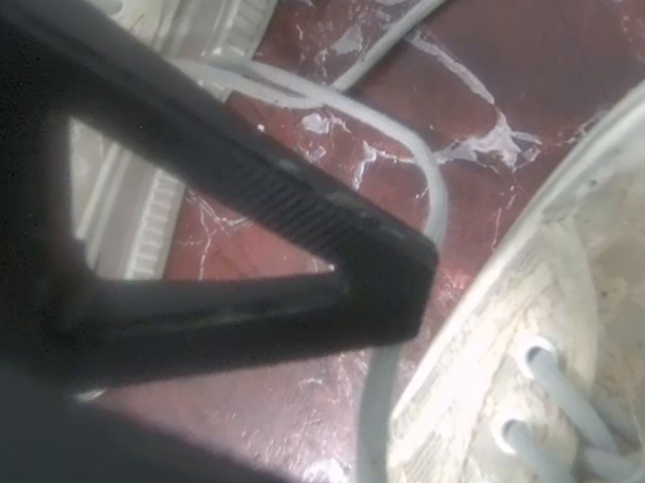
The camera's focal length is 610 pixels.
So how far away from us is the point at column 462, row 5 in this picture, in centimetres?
20.7 cm
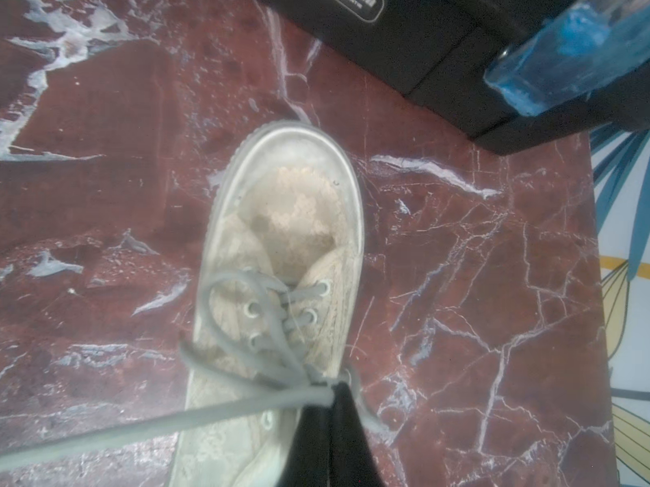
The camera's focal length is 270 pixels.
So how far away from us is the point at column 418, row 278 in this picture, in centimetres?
22.4 cm
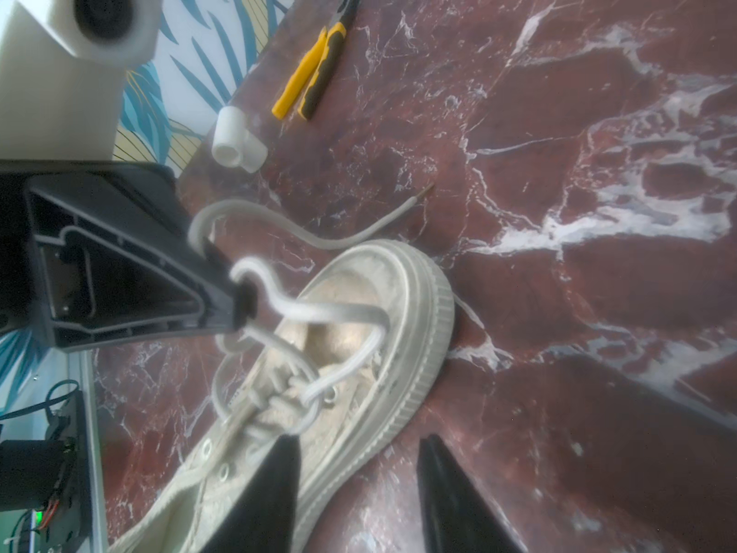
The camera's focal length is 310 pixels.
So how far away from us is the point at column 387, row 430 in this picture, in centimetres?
16.8 cm
